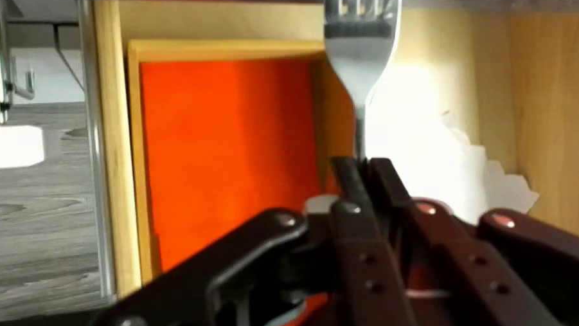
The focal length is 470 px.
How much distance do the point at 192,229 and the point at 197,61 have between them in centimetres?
12.2

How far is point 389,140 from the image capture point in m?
0.40

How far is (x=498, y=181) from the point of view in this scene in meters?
0.45

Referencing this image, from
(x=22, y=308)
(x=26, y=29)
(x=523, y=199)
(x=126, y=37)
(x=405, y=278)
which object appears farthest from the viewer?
(x=22, y=308)

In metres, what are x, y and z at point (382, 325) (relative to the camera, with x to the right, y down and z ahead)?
(0.015, 0.026, 0.079)

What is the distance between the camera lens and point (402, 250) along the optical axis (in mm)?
137

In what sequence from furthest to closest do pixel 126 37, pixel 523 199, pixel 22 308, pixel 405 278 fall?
pixel 22 308, pixel 523 199, pixel 126 37, pixel 405 278

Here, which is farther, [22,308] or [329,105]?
[22,308]

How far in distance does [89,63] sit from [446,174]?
30.8 cm

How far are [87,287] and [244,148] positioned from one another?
0.82 m

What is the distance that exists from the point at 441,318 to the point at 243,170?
270 mm

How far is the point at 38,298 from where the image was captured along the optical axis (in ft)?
3.21

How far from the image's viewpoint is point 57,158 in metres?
0.98

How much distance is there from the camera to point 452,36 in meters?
0.43

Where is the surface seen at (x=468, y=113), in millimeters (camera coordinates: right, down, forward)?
(165, -46, 438)

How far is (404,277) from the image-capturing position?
13.5cm

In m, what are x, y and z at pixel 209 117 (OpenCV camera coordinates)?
(-0.059, -0.033, 0.343)

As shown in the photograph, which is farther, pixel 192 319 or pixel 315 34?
pixel 315 34

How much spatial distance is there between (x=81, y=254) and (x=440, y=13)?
0.89 metres

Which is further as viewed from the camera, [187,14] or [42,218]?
[42,218]

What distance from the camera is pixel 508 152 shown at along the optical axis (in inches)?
17.91

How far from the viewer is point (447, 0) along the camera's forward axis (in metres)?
0.27

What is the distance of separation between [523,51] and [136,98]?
352mm
